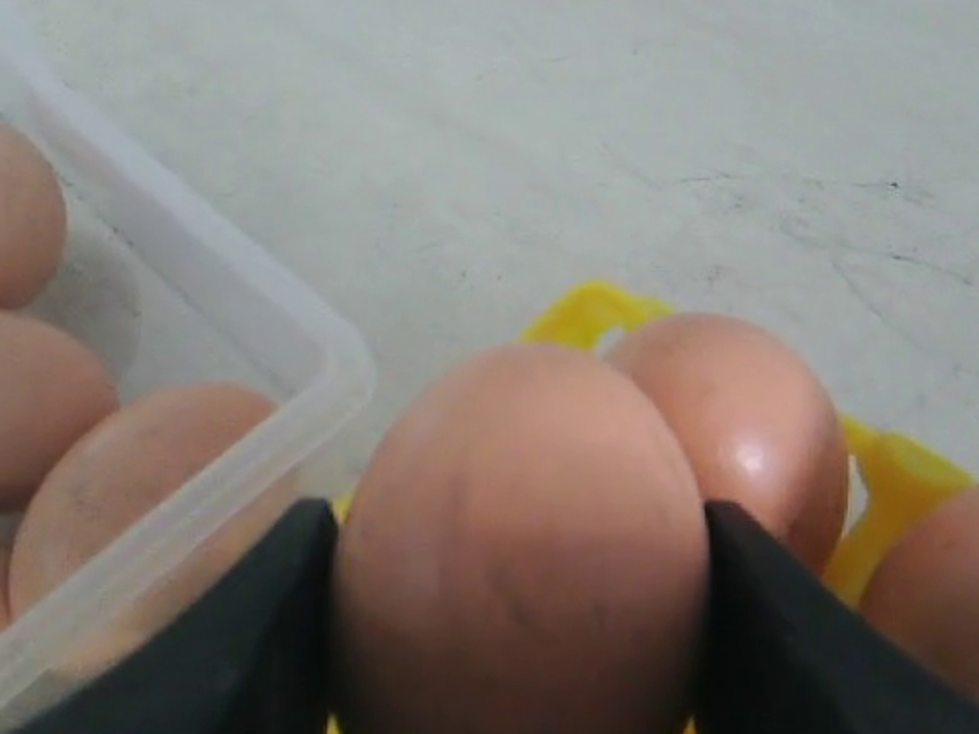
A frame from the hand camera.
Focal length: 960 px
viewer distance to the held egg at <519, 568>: 0.09 m
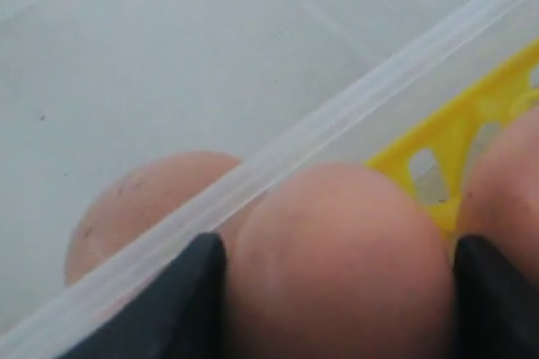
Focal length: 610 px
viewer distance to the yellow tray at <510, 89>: 0.17 m
